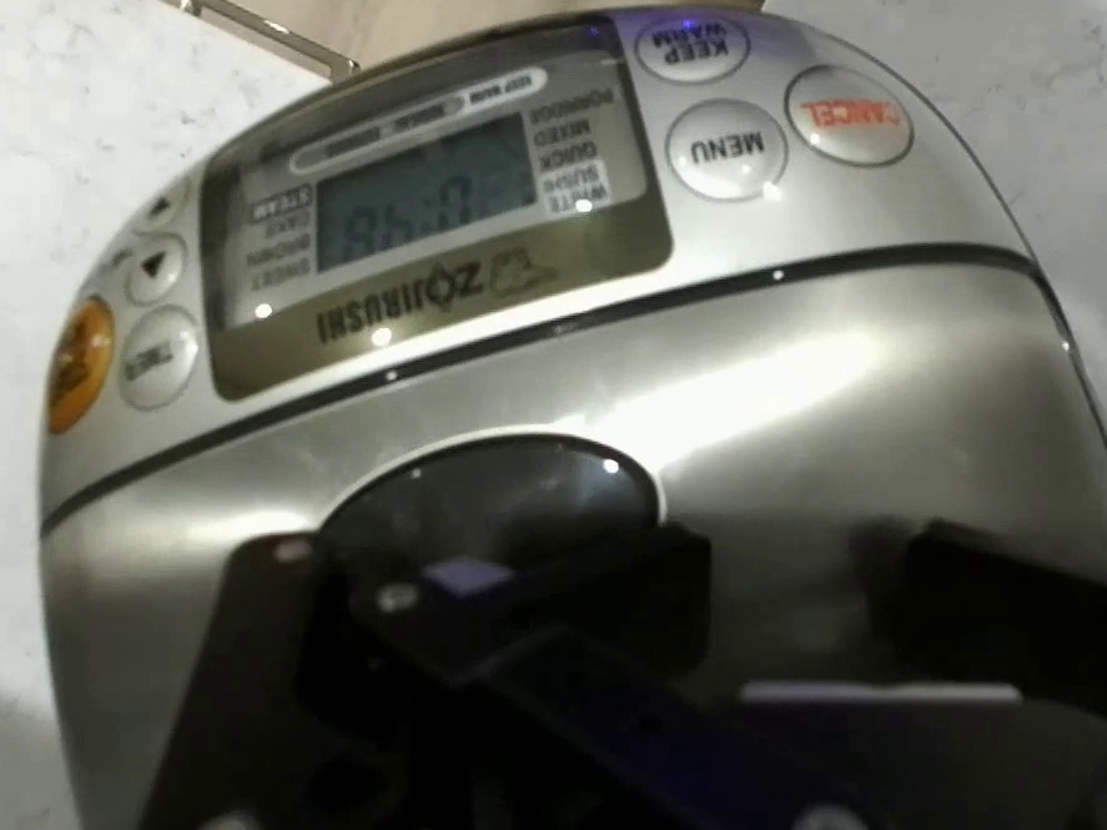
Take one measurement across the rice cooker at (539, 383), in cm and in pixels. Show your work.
Actual span ≈ 19.1 cm
Endpoints: (40, 487), (1045, 279)
Apparent span = √((1045 - 40)² + (487 - 279)²) = 1026 px
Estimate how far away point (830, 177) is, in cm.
15.2
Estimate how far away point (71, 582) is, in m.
0.165
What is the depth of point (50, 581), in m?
0.172
